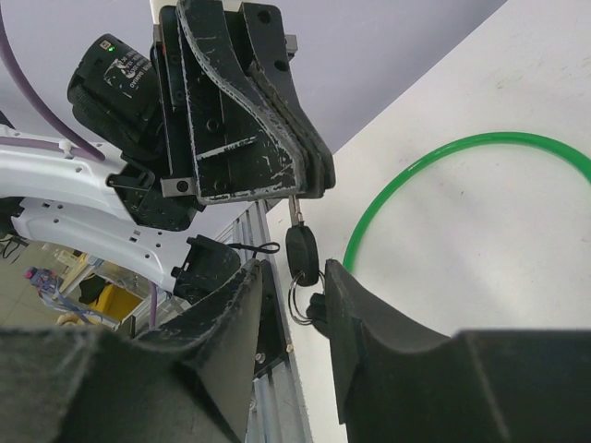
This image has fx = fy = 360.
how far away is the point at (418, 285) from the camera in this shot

37.6 centimetres

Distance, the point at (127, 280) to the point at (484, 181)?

74.1 centimetres

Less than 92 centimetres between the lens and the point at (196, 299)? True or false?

true

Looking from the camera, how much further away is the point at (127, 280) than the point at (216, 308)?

71.8 centimetres

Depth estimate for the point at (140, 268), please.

42.8 centimetres

